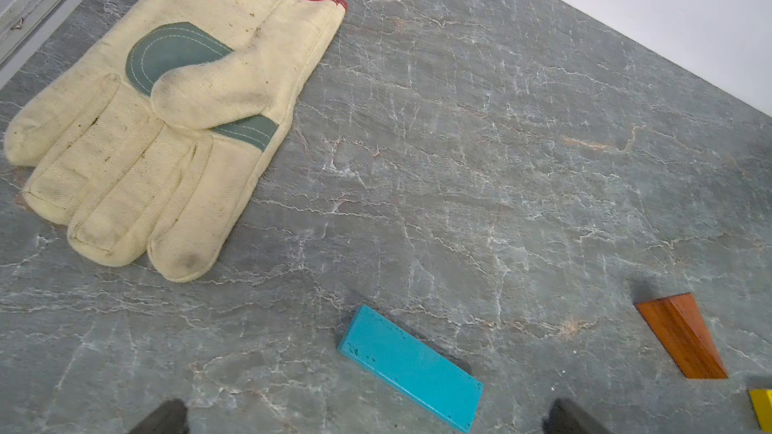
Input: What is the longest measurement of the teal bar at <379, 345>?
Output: 9.1 cm
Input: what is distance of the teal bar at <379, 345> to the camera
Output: 22.1 cm
